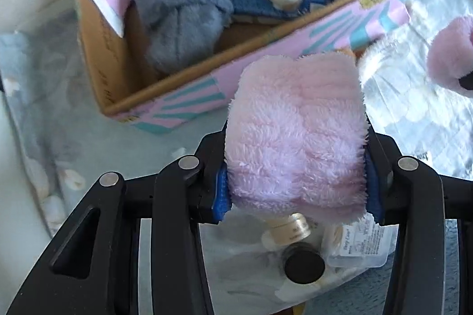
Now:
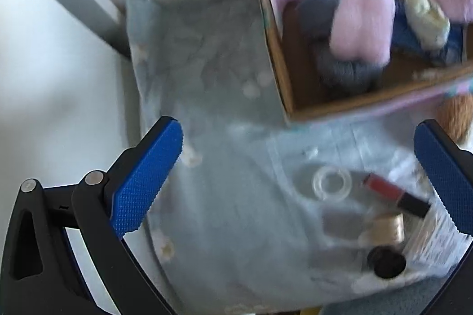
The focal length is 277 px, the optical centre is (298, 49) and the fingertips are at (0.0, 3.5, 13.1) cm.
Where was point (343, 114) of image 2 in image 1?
[168, 97]
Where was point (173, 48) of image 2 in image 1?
[45, 75]
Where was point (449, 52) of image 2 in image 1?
[313, 7]
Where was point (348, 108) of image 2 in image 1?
[169, 89]
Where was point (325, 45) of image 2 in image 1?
[157, 31]
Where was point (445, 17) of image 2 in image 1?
out of view
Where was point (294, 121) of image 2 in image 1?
[114, 117]
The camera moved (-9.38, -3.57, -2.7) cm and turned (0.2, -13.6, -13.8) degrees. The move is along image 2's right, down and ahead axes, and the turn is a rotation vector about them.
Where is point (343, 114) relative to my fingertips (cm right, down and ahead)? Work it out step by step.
Same point in image 1: (168, 97)
Lens distortion: too large to triangulate
Estimated depth ≈ 21.0 cm
Right of the camera ≈ 3.5 cm
Down from the camera ≈ 5.1 cm
From the fingertips = (right, down, depth) - fingertips = (3.5, 5.1, 21.0) - (0.0, 3.5, 13.1) = (3.5, 1.6, 7.9) cm
Between the fingers? no
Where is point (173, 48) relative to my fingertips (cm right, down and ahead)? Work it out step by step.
Same point in image 1: (45, 75)
Lens distortion: too large to triangulate
Estimated depth ≈ 33.0 cm
Right of the camera ≈ -16.2 cm
Down from the camera ≈ -0.1 cm
From the fingertips = (right, down, depth) - fingertips = (-16.2, -0.1, 33.0) - (0.0, 3.5, 13.1) = (-16.2, -3.6, 19.9) cm
Between the fingers? no
